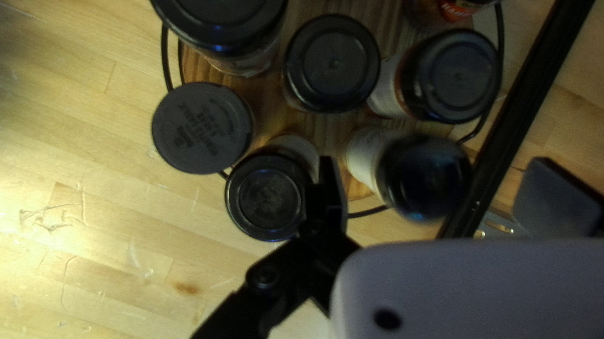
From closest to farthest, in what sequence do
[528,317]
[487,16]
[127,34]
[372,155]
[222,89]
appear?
[528,317] < [222,89] < [372,155] < [127,34] < [487,16]

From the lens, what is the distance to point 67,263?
286 millimetres

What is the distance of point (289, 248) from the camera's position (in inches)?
4.15

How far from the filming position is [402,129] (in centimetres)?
27.1

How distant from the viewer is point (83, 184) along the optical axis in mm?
277

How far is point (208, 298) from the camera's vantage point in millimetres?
303

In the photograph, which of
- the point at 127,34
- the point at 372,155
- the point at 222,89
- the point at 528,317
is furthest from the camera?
the point at 127,34

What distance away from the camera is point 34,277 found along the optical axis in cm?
28.6

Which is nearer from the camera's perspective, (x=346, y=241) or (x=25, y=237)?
(x=346, y=241)

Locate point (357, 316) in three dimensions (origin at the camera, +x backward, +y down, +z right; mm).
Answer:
(-66, 30, 12)

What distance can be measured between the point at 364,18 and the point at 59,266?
327 millimetres

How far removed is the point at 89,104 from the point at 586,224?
1.033 feet

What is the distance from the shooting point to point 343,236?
0.103m

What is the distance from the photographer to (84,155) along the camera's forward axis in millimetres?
273

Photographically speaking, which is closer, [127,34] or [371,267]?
[371,267]

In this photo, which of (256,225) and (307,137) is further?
(307,137)

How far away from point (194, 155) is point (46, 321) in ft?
0.893

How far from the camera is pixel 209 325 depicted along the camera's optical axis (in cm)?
8.6

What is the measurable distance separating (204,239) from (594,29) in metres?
0.393

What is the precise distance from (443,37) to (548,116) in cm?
22.3

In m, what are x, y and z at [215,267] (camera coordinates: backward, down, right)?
(-0.299, 0.092, -0.073)

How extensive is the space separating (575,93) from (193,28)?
13.48 inches

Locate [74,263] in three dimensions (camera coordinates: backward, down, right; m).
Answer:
(-0.287, 0.085, -0.193)
